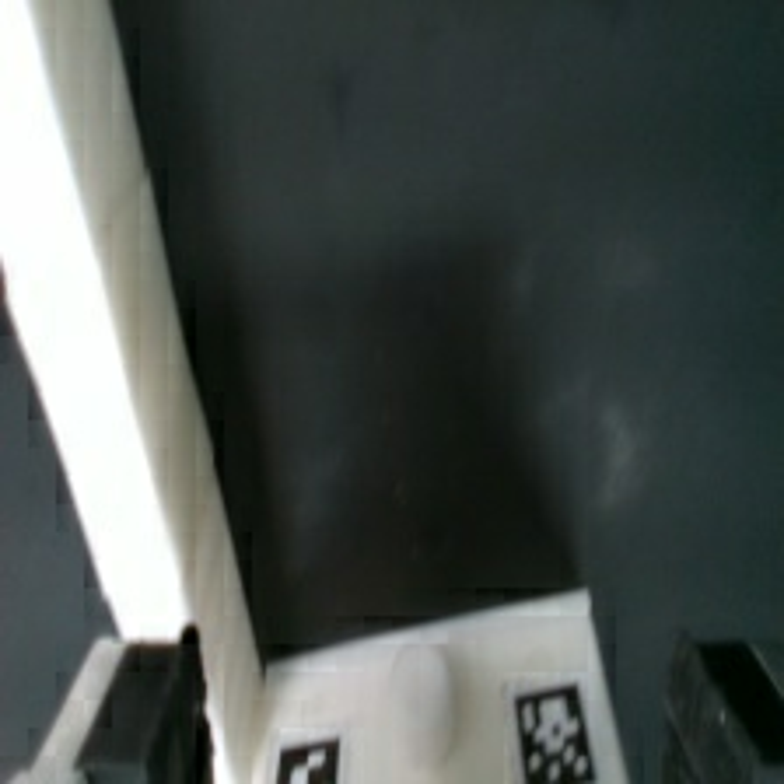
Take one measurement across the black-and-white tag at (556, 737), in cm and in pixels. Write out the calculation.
Actual span ≈ 1.9 cm
Edges: (521, 743), (587, 732)
Span in pixels = √((587 - 521)² + (743 - 732)²) = 67 px
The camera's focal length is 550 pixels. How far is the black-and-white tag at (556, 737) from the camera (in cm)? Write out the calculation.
Depth = focal length · actual span / span in pixels = 550 · 1.9 / 67 = 15.6 cm
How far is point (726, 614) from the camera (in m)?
0.19
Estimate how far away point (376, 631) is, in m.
0.19
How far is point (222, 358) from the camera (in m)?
0.16
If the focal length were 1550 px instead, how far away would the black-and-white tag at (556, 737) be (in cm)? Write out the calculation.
Depth = focal length · actual span / span in pixels = 1550 · 1.9 / 67 = 44.0 cm
